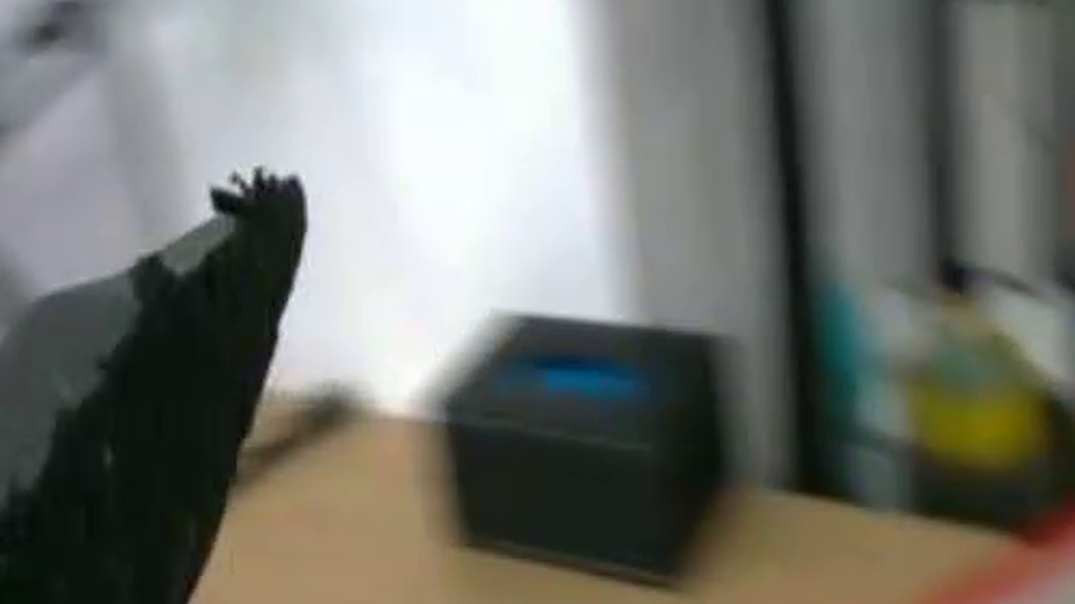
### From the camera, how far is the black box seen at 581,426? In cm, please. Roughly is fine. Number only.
74

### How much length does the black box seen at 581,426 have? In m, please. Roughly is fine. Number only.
0.20

